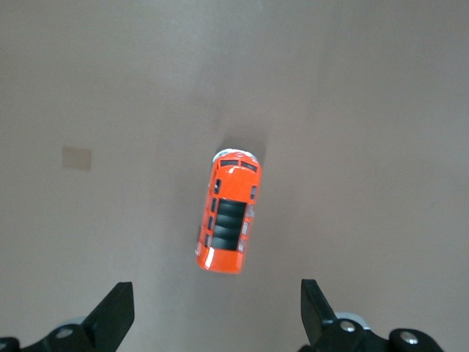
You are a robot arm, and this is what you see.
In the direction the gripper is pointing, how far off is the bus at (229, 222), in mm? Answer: 108 mm
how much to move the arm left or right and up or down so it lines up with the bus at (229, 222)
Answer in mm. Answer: right by 3 mm, then up by 12 mm
